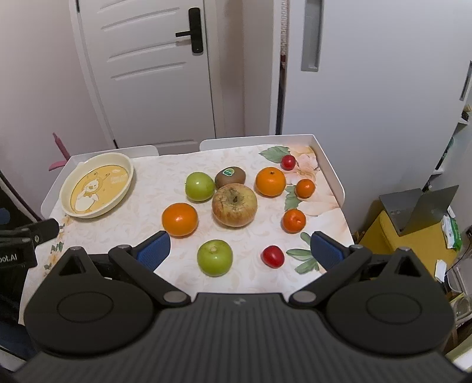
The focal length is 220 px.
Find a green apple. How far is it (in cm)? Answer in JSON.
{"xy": [200, 186], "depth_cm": 39.0}
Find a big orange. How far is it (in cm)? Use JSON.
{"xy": [179, 219], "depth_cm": 33.6}
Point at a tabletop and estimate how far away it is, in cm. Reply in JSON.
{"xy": [124, 236], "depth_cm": 35.7}
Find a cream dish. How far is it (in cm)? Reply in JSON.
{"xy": [69, 190], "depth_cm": 41.8}
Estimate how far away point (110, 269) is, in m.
0.078
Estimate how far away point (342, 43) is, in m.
0.411
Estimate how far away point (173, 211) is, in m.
0.342
